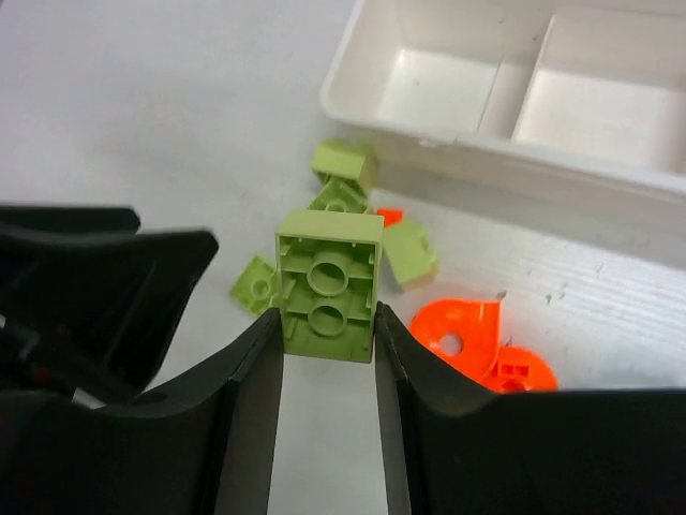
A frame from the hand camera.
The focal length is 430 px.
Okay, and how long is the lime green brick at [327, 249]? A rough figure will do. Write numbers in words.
Two inches.
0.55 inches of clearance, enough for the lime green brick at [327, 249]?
No.
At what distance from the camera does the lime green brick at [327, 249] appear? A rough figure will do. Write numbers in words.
Five inches.
